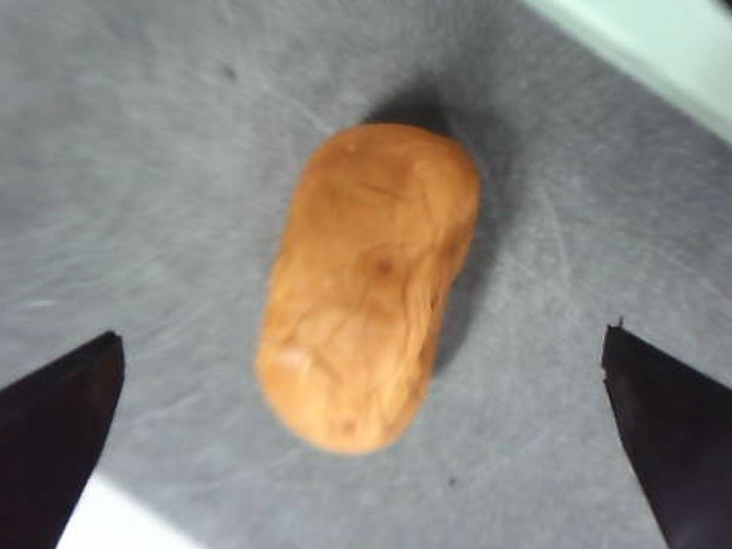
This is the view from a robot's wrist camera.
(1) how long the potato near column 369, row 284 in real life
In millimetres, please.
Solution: roughly 86 mm
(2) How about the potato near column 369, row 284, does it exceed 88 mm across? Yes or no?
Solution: no
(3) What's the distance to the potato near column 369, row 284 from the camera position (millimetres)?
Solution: roughly 163 mm
